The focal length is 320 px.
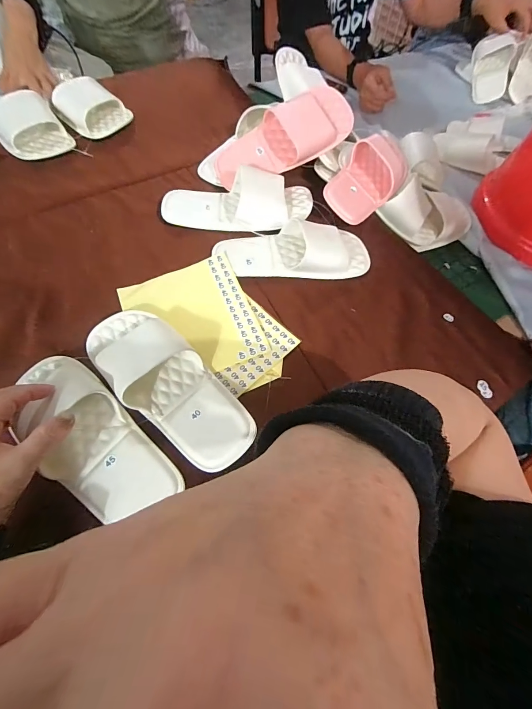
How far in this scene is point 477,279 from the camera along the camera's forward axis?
1.989 feet

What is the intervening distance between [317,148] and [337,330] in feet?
1.015

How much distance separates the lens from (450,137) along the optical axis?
2.504 ft

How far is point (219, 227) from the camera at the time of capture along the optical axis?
19.57 inches

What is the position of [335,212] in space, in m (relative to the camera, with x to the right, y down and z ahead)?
(0.106, -0.219, 0.491)

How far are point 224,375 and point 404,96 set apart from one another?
113.2cm

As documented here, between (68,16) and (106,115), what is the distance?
6.190 ft

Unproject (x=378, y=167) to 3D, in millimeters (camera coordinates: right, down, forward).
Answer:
(204, -340, 579)

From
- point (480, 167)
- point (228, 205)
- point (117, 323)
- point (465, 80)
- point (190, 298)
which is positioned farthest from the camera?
point (465, 80)

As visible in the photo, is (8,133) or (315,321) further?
(8,133)

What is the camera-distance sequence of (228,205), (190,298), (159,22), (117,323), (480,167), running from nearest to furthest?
(117,323)
(190,298)
(228,205)
(480,167)
(159,22)

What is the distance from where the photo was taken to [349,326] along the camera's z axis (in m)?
0.431

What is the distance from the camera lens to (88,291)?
452 millimetres

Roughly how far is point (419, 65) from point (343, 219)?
3.318 feet

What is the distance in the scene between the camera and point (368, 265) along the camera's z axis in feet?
1.559

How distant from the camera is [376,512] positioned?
3.37 inches

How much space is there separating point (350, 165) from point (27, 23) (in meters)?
0.674

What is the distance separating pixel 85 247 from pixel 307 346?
1.209 feet

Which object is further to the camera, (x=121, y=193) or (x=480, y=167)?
(x=480, y=167)

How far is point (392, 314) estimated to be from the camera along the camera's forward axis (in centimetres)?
44.1

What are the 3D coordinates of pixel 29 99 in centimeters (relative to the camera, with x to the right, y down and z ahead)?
(-41.6, -44.8, 56.2)

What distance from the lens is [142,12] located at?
66.85 inches

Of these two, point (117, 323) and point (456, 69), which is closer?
point (117, 323)
